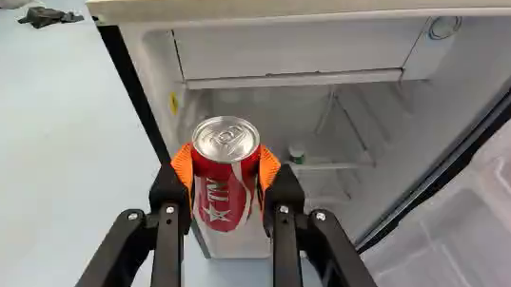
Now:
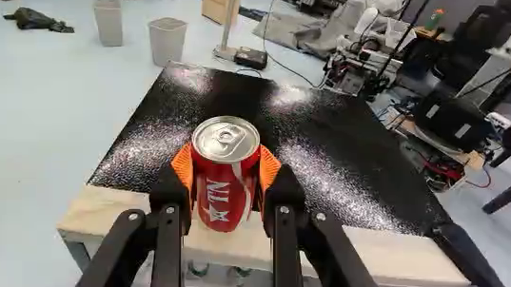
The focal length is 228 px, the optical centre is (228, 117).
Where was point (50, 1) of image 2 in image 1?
out of view
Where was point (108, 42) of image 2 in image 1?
hidden
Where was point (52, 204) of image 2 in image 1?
[106, 158]
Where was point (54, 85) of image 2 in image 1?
[80, 66]
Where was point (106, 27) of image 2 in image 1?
hidden
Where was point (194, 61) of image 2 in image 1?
hidden
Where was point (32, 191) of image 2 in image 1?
[86, 151]
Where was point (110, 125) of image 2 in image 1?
hidden
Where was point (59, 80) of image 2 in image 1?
[83, 61]
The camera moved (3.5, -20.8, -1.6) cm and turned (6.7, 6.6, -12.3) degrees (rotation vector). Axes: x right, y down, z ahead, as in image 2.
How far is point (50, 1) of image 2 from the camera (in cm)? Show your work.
In image 1: out of view, so can't triangulate
Depth by eye ≈ 299.9 cm
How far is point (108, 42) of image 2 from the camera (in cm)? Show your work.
In image 1: hidden, so can't triangulate
Depth by eye ≈ 224.2 cm
